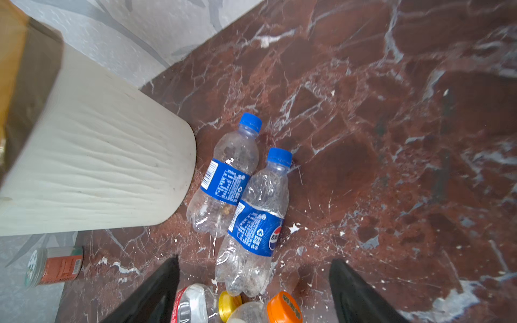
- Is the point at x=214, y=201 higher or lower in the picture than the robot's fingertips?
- higher
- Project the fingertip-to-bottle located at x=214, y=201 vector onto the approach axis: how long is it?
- 118 millimetres
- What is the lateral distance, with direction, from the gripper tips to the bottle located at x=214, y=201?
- 43 millimetres to the left
